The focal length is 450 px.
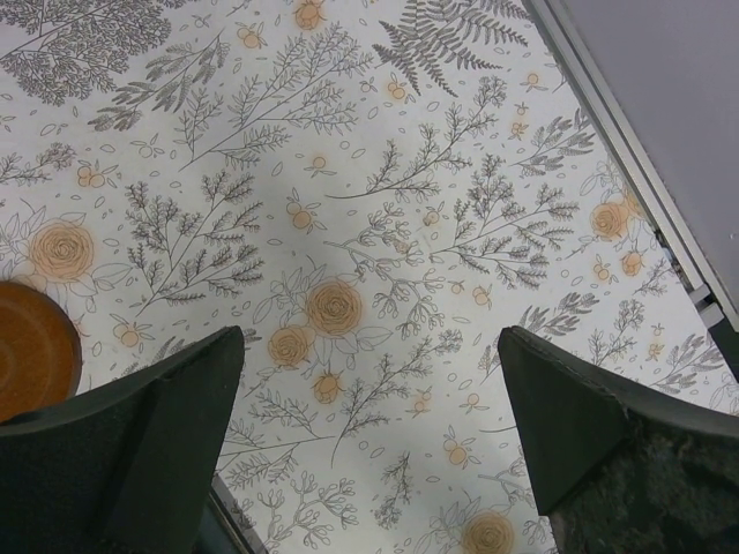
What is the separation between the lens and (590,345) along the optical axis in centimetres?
34.4

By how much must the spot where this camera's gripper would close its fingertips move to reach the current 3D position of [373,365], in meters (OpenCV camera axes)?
(0.001, 0.040, 0.171)

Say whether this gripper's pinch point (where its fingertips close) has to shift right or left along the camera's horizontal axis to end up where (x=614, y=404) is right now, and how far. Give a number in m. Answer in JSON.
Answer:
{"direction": "right", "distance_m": 0.044}

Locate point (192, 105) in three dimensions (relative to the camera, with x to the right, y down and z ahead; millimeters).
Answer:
(-125, -121, 308)

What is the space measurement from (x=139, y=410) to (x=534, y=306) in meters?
0.303

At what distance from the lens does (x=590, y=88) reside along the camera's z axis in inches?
14.42

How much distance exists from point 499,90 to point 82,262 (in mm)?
319

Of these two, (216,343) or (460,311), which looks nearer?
(216,343)

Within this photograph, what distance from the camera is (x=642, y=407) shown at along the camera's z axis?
79 mm

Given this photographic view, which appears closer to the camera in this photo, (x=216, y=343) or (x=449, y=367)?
(x=216, y=343)

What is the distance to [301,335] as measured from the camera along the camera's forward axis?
1.030ft

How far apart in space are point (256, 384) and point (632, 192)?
33.8 centimetres

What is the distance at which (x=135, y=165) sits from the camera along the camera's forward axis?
0.302 m

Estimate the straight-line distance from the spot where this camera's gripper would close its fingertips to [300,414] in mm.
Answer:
185

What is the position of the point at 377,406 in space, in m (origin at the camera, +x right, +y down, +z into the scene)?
(0.002, 0.088, 0.320)

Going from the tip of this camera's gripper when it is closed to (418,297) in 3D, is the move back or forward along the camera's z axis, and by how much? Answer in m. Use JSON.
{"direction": "forward", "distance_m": 0.177}

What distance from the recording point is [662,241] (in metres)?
0.381

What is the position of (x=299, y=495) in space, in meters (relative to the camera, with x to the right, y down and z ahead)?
(-0.051, 0.147, 0.310)

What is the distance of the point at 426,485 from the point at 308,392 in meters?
0.108

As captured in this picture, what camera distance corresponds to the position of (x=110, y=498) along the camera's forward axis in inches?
2.97

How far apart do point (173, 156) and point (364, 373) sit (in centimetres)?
19.8

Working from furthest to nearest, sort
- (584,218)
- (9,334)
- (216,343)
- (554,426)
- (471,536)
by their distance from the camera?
1. (584,218)
2. (471,536)
3. (9,334)
4. (216,343)
5. (554,426)

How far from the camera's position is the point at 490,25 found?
0.341 meters

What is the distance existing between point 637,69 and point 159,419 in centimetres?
41.6

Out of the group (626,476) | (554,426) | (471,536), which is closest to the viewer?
(626,476)

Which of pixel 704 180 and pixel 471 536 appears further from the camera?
pixel 704 180

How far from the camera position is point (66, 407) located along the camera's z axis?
8.3cm
